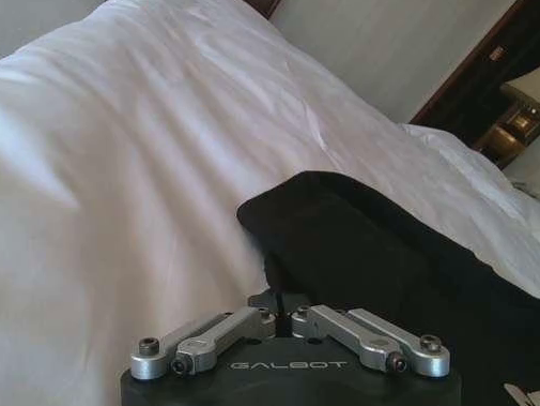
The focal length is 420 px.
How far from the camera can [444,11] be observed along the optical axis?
3.22 meters

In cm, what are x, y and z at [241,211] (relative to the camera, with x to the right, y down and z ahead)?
(-1.8, 0.5, 26.8)

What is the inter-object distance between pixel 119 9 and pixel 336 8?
9.648 ft

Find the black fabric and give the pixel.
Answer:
(390, 265)

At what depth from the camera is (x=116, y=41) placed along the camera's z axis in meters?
0.38

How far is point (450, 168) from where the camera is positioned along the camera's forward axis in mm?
1248

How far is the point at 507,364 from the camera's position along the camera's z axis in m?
0.35

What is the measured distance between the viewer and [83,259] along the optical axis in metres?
0.16

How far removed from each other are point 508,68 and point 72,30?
365.5 centimetres

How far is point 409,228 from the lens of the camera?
1.181 feet

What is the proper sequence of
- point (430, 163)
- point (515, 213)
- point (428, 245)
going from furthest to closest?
1. point (515, 213)
2. point (430, 163)
3. point (428, 245)

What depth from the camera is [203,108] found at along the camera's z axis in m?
0.38

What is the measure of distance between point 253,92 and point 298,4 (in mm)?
2848

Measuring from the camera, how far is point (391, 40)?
3.29m

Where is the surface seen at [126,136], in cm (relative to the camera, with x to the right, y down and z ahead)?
(-9.0, -4.2, 26.1)

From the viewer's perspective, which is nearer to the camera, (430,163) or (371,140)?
(371,140)

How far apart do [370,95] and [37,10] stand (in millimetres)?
3041
